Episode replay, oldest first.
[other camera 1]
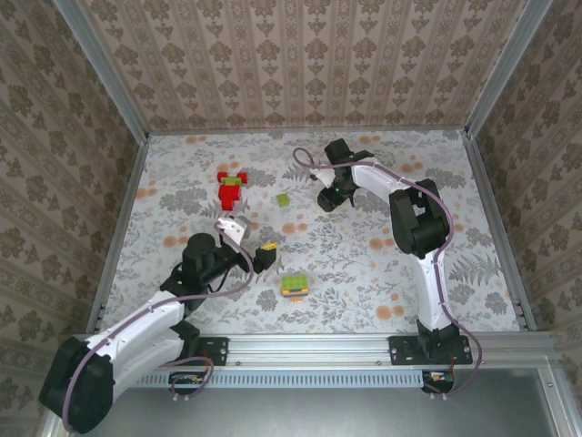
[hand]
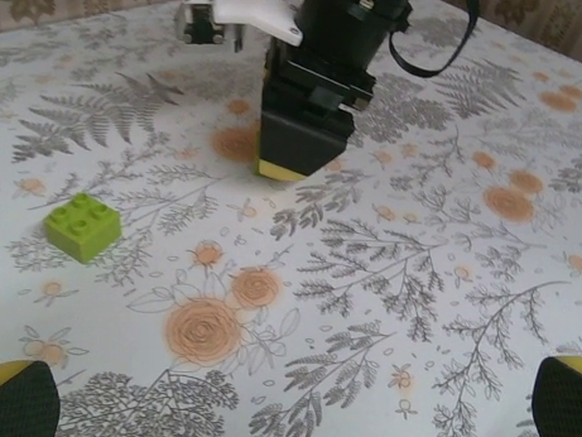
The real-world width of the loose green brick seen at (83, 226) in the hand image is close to 3.8 centimeters.
